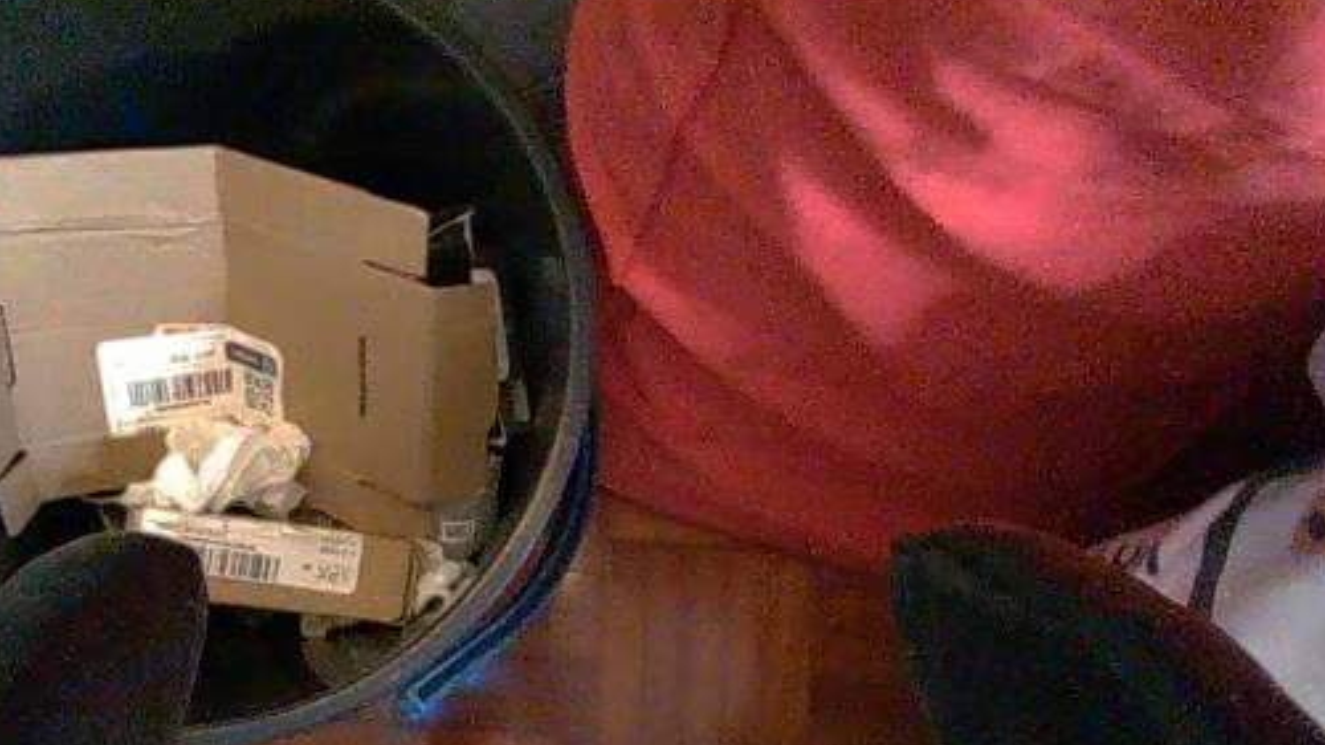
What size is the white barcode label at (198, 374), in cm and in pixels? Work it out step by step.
True span ≈ 8.3 cm
Edges: (102, 384), (278, 366)
Span in the image = √((278 - 102)² + (384 - 366)²) = 177 px
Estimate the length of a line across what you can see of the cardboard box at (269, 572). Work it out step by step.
True span ≈ 3.8 cm
Edges: (265, 608), (275, 524)
Span in the image = √((275 - 265)² + (608 - 524)²) = 85 px
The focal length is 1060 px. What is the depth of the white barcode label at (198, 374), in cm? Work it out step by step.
Distance = focal length × true span / span in the image = 1060 × 8.3 / 177 = 49.7 cm
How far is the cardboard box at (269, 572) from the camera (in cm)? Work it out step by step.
Distance = focal length × true span / span in the image = 1060 × 3.8 / 85 = 47.4 cm
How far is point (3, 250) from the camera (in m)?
0.45
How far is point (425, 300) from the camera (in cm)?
43.9
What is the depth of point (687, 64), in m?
0.27
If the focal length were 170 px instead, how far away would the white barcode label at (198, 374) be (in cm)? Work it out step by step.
Distance = focal length × true span / span in the image = 170 × 8.3 / 177 = 8.0 cm
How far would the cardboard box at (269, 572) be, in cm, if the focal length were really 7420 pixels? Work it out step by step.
Distance = focal length × true span / span in the image = 7420 × 3.8 / 85 = 331.7 cm
